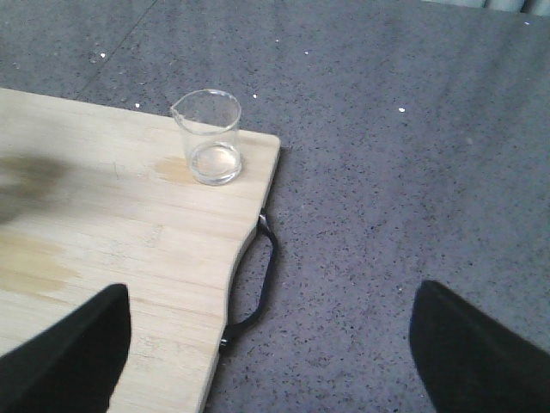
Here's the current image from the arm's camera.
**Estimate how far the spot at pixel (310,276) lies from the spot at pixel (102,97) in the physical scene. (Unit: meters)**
0.283 meters

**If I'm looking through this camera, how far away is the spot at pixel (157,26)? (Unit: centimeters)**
51.7 centimeters

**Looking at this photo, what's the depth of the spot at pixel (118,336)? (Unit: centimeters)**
10.5 centimeters

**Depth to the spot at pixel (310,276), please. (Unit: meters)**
0.309 meters

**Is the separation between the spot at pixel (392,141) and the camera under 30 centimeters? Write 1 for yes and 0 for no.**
0

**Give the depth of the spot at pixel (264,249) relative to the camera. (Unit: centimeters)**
32.2 centimeters

